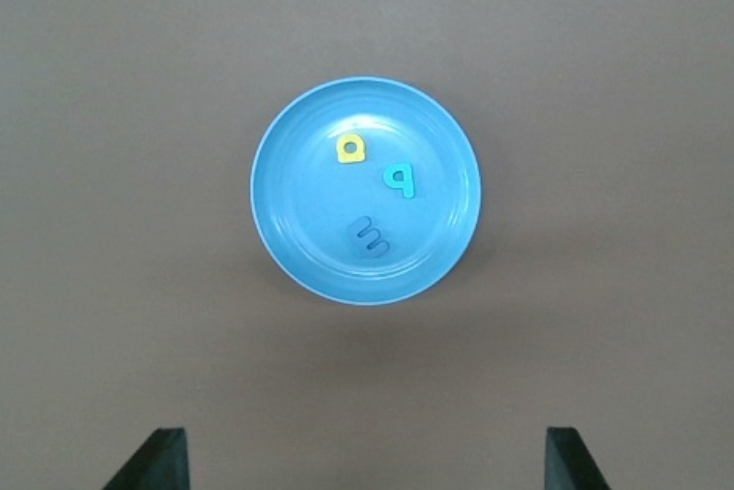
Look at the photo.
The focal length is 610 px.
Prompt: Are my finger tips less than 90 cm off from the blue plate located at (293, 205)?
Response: yep

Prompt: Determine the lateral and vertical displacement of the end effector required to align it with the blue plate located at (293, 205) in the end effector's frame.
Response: left: 9.1 cm, up: 3.5 cm

